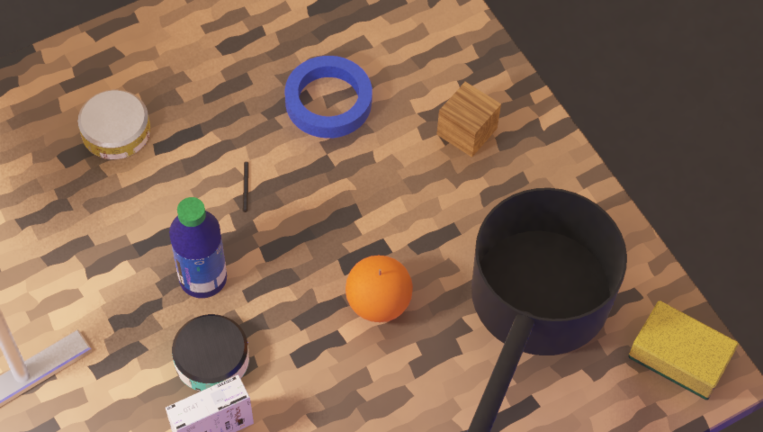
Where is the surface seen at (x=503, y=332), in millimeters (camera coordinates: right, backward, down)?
(138, -1687, 132)

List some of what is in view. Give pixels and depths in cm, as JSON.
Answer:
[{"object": "bottle", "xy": [198, 249], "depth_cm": 163.2}]

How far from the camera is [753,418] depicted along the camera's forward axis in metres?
2.454

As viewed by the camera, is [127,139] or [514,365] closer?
[514,365]

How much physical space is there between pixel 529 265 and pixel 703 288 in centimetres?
90.4

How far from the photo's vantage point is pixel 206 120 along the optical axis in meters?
1.853

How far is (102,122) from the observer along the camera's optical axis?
1806 millimetres

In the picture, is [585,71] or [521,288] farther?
[585,71]

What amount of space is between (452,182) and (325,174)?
0.510 feet

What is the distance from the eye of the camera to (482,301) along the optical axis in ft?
5.515

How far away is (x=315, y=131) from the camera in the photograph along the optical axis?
1.836 meters

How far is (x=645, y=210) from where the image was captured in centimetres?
264.9

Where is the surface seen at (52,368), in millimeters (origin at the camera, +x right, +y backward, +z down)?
(-369, -1668, 171)

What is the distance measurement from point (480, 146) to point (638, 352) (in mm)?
334

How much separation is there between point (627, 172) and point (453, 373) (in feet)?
3.588

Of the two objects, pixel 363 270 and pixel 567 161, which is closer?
pixel 363 270

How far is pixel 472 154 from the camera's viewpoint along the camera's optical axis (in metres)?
1.830

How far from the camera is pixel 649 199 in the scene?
2.661 metres
